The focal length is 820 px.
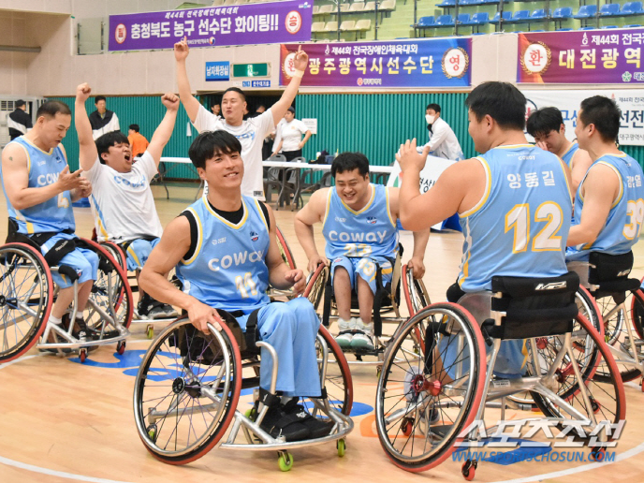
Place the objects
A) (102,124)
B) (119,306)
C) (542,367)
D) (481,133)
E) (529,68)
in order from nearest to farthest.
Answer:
(481,133)
(542,367)
(119,306)
(529,68)
(102,124)

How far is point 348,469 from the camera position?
311cm

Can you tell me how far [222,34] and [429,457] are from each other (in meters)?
14.2

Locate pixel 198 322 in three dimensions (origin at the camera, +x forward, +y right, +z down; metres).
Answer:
(3.02, -0.45, 0.30)

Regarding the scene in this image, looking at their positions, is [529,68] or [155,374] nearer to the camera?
[155,374]

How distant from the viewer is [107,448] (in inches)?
130

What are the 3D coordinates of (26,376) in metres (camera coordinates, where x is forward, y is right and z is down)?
(4.36, -1.56, 0.72)

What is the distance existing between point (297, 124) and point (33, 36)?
30.8 feet

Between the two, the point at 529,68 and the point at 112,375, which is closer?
the point at 112,375

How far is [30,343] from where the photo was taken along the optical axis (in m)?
4.40

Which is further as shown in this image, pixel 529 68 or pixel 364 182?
pixel 529 68

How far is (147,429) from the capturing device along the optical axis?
10.7ft

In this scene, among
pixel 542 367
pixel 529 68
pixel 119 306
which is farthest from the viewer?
pixel 529 68

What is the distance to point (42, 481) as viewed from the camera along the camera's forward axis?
2.95 metres

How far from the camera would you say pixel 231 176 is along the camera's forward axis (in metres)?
3.29

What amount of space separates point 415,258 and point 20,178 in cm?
227

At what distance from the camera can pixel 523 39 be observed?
41.2ft

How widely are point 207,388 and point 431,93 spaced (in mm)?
11743

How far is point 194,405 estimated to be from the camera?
140 inches

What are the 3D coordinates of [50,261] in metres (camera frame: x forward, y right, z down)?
(4.60, -1.52, 0.11)

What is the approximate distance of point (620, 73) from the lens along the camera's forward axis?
11670 mm

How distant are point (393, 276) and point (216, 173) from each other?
1.47 m

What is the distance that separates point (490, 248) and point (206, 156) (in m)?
1.18
